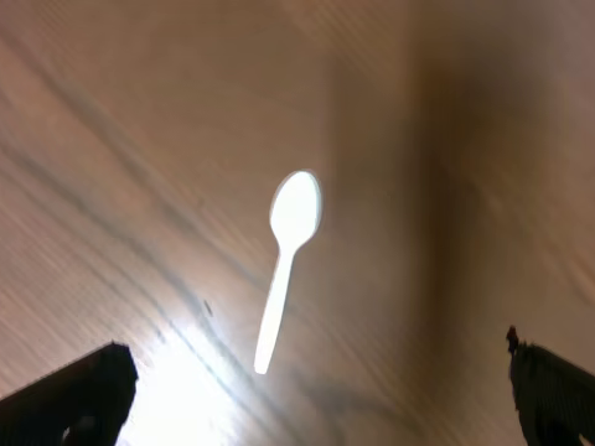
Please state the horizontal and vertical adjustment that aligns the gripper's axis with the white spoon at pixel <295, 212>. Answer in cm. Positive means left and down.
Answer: [+2.0, +7.0]
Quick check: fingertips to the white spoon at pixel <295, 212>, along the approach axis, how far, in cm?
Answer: 24.0
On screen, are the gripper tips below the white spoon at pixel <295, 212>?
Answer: yes
